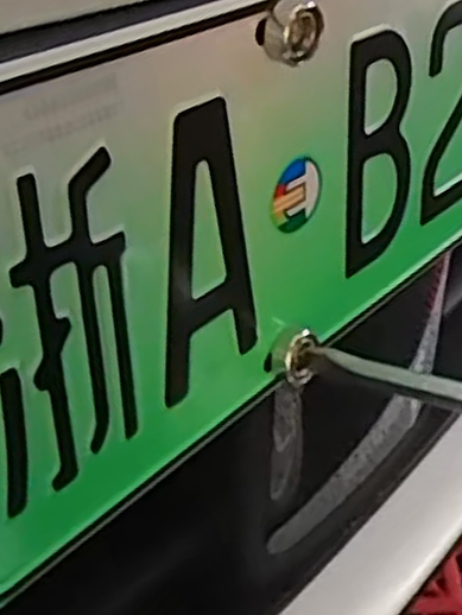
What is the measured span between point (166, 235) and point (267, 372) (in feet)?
0.275

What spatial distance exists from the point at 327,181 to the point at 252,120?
49 millimetres

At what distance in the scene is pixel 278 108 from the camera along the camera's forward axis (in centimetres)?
26.1

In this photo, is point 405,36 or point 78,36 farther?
point 405,36

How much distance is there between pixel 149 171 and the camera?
0.741ft

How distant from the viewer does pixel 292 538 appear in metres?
0.457

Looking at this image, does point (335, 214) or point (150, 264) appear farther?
point (335, 214)

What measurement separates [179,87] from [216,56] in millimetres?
15

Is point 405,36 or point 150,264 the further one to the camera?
point 405,36

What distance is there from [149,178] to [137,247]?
0.019 meters

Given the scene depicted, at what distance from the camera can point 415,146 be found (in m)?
0.328

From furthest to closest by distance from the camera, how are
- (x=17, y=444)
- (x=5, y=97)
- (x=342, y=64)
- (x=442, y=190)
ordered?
(x=442, y=190) > (x=342, y=64) > (x=17, y=444) > (x=5, y=97)

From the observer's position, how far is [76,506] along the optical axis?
0.822 feet

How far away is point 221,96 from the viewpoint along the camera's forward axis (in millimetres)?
236

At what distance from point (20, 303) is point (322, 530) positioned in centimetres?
30.3

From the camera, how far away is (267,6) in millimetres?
236

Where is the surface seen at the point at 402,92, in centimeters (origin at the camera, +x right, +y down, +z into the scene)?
(6.1, -7.7, 30.6)

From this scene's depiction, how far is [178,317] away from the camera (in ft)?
0.845

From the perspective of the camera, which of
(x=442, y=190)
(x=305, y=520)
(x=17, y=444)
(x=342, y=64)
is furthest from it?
(x=305, y=520)

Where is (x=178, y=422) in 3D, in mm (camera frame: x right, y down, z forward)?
(-15, 34, 274)

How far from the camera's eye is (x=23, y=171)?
0.646 ft

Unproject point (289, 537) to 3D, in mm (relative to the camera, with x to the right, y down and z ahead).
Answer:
(30, 113, 457)

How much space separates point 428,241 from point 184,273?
0.149 m
